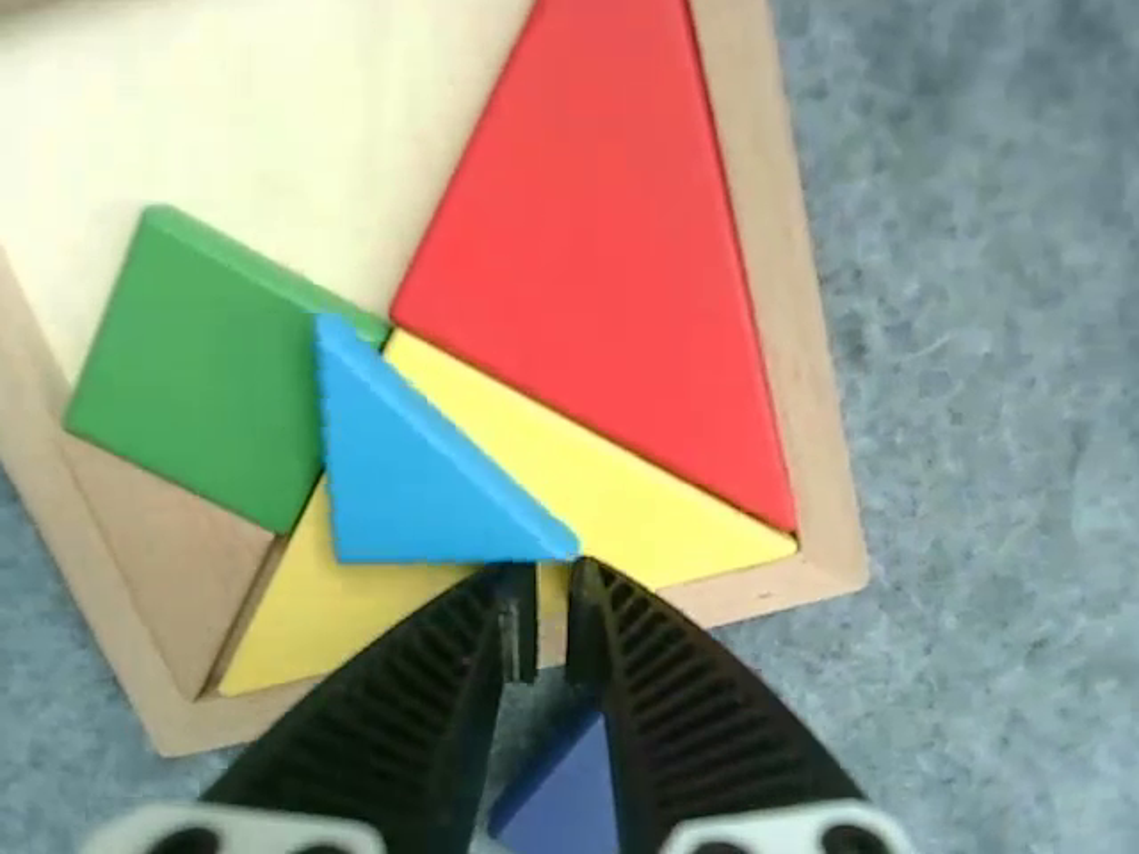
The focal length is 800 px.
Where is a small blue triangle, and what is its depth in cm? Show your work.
Location: (399, 472)
Edge pixels: (336, 556), (456, 427)
Apparent size = sqrt((456 - 336)^2 + (556 - 427)^2) = 176 px
True size: about 2.5 cm
Depth = focal length * true size / apparent size = 800 * 2.5 / 176 = 11.4 cm
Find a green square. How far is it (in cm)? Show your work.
Location: (194, 367)
Edge pixels: (165, 478), (272, 261)
Apparent size = sqrt((272 - 165)^2 + (478 - 261)^2) = 242 px
True size: about 3.6 cm
Depth = focal length * true size / apparent size = 800 * 3.6 / 242 = 11.9 cm
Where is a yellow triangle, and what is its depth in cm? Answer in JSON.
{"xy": [641, 509], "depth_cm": 12.1}
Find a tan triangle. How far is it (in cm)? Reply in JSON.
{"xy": [184, 555], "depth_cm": 12.3}
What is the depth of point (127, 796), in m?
0.143
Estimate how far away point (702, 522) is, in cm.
12.1
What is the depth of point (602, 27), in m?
0.101
